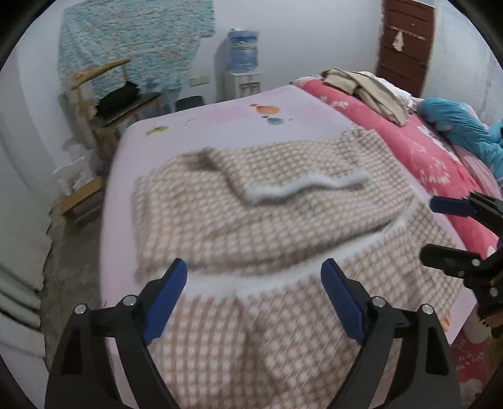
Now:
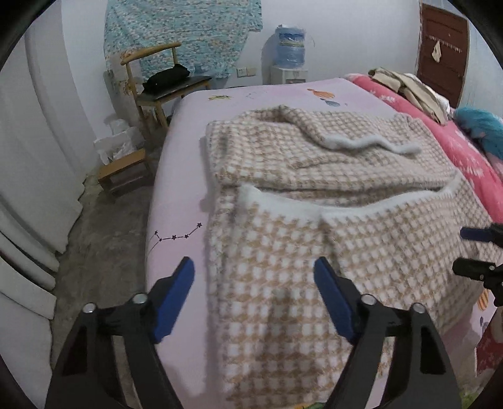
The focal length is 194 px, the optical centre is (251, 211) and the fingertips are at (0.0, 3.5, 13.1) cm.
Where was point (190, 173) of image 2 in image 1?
[123, 241]
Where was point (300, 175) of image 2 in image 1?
[215, 246]
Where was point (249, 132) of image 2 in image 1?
[169, 194]
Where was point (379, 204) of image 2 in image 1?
[303, 270]
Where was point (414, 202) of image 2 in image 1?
[347, 260]
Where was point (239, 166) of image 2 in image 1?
[155, 248]
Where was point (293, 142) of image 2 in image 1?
[215, 198]
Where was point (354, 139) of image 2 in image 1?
[282, 184]
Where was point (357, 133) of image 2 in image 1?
[288, 175]
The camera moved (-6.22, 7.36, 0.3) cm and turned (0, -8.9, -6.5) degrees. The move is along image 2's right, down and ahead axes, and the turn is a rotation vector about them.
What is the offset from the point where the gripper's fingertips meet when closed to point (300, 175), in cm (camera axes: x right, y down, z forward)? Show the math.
Same point in image 1: (215, 246)
Lens distortion: small
Without the rotation = (215, 246) rotated by (0, 8.9, 6.5) degrees = (242, 243)
Disparity in y = 243 - 175 = 68 px
Pixels from centre = 243 - 211 = 32 px
Depth = (focal length * move down - pixels from centre * move ahead) / disparity = (194 * 7.36 - 32 * 0.3) / 68 = (1427.84 - 9.6) / 68 = 1418.24 / 68 = 20.9 cm
Right of the camera ≈ 5.5 cm
Down from the camera ≈ -4.1 cm
Offset = (right, down, depth) - fingertips = (5.5, -4.1, 20.9) - (0.0, 3.5, 13.1) = (5.5, -7.6, 7.8) cm
Between the fingers? no
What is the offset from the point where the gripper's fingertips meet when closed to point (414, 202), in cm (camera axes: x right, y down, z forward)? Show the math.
Same point in image 1: (347, 260)
Lens distortion: too large to triangulate
Depth by eye ≈ 15.7 cm
Right of the camera ≈ 18.0 cm
Down from the camera ≈ -1.1 cm
Offset = (right, down, depth) - fingertips = (18.0, -1.1, 15.7) - (0.0, 3.5, 13.1) = (18.0, -4.6, 2.6) cm
Between the fingers? no
